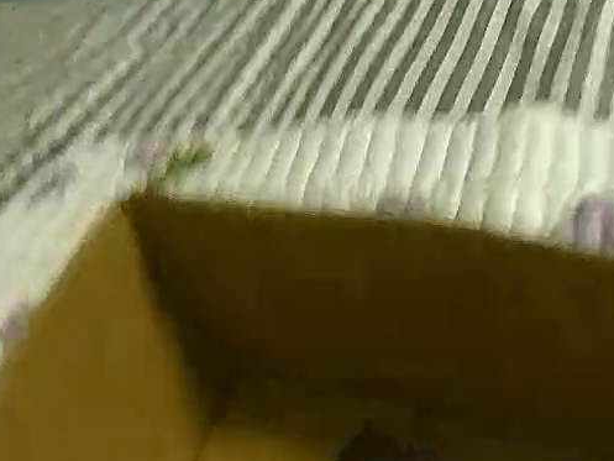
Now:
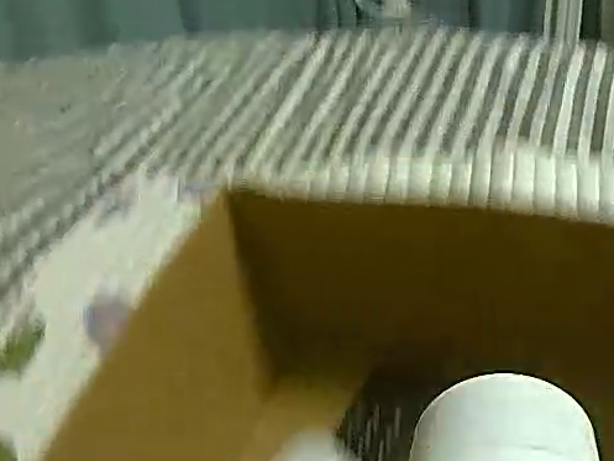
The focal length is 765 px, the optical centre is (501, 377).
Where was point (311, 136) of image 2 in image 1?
[285, 92]
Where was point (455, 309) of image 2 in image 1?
[429, 359]
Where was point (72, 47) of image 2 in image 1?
out of view
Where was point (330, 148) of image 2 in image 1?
[305, 108]
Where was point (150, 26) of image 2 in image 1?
out of view
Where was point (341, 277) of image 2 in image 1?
[278, 309]
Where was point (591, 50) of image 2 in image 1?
out of view
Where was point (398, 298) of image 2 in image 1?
[354, 339]
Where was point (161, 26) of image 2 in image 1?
out of view
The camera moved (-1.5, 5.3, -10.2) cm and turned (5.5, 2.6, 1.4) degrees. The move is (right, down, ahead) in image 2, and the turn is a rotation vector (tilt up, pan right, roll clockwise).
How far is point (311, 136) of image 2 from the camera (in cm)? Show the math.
Same point in image 1: (285, 92)
Lens distortion: too large to triangulate
Depth ≈ 56.3 cm
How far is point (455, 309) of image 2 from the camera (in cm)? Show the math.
Same point in image 1: (429, 359)
Lens distortion: small
Corrected for the turn = (429, 359) rotated by (-5.5, -2.6, -1.4) degrees = (394, 435)
Disparity in y = 435 - 309 = 126 px
Pixels from centre = 435 - 377 = 58 px
Depth = (focal length · move down - pixels from centre · move ahead) / disparity = (765 · 5.3 - 58 · (-10.2)) / 126 = (4054.5 - (-591.6)) / 126 = 4646.1 / 126 = 36.9 cm
